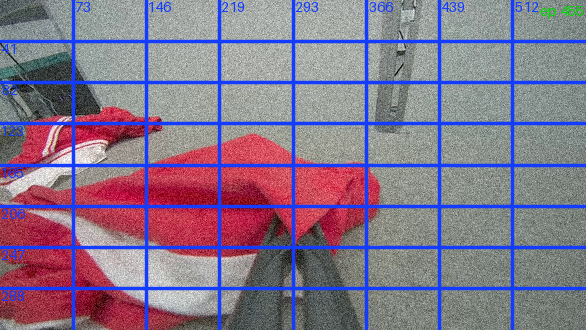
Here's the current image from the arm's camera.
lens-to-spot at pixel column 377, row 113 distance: 60 centimeters
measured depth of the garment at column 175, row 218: 13 centimeters
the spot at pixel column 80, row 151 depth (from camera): 36 centimeters
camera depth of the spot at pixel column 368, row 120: 61 centimeters
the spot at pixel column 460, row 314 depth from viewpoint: 12 centimeters
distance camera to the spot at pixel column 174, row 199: 13 centimeters
